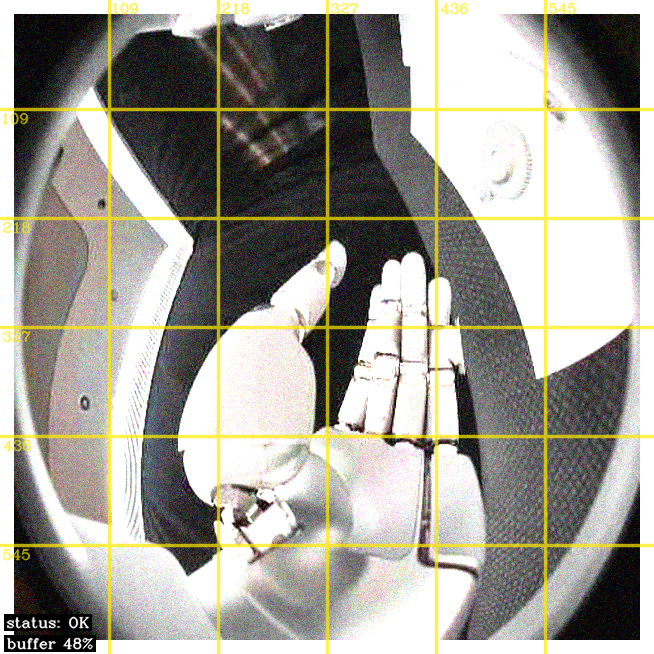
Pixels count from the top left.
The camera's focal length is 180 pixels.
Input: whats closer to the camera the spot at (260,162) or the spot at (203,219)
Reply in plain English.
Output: Between the spot at (203,219) and the spot at (260,162), the nearer to the camera turns out to be the spot at (260,162).
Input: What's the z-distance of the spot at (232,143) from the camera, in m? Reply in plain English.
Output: Looking through the camera, the spot at (232,143) is about 0.98 metres away.
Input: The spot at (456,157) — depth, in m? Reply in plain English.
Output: Looking through the camera, the spot at (456,157) is about 0.16 metres away.
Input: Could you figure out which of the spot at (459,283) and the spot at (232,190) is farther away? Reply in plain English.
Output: From the camera's viewpoint, the farther of the spot at (459,283) and the spot at (232,190) is the spot at (232,190).
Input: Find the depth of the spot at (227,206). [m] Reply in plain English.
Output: The spot at (227,206) appears at a camera distance of 1.47 metres.
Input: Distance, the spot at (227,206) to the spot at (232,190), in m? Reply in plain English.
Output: The distance separating the spot at (227,206) and the spot at (232,190) is roughly 0.17 metres.
